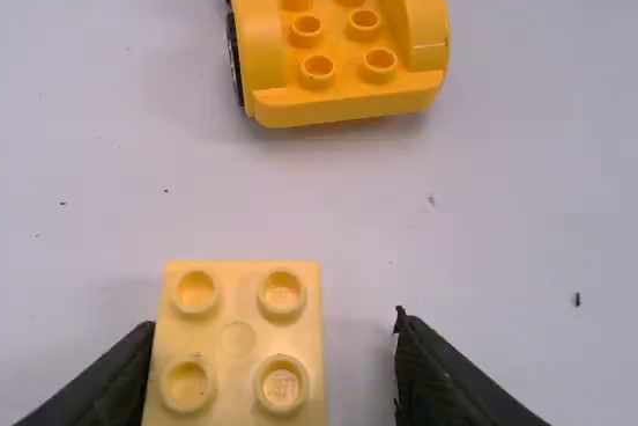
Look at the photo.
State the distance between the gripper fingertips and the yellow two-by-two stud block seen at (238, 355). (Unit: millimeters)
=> The yellow two-by-two stud block seen at (238, 355) is 17 mm away.
